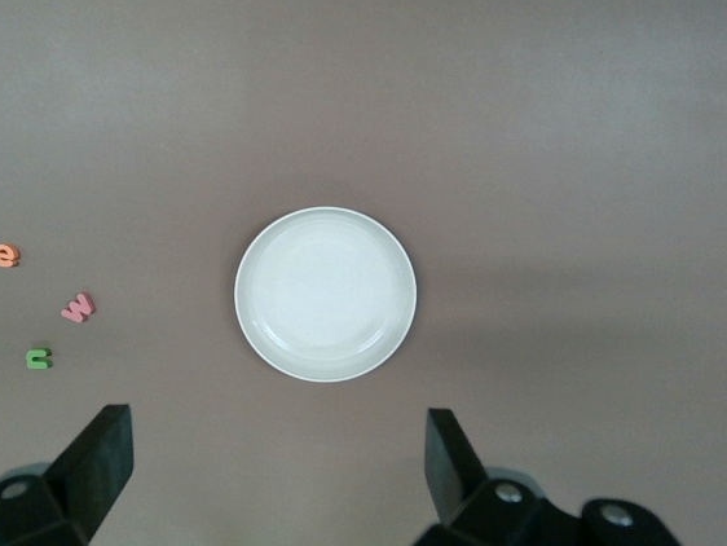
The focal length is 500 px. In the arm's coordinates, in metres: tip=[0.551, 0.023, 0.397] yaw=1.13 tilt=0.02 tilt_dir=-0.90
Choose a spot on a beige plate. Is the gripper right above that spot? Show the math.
Beige plate: at (324, 293)
Going straight down, the gripper lands at: (306, 242)
Error right in the image ≈ 0.018 m
Error up in the image ≈ -0.058 m
Image right, in the arm's axes = (cos(yaw), sin(yaw)) = (cos(1.13), sin(1.13)) = (0.427, 0.904)
Image up, in the arm's axes = (-sin(yaw), cos(yaw)) = (-0.904, 0.427)
Move = error right × image right + error up × image up = 0.018 × (0.427, 0.904) + (-0.058) × (-0.904, 0.427) = (0.060, -0.008) m
New position = tip + move = (0.551, 0.023) + (0.060, -0.008) = (0.611, 0.015) m
Distance to move = √(0.060² + (-0.008)²) = 0.061 m
Lined up (within 0.02 m)? 0.061 ≥ 0.02, so no
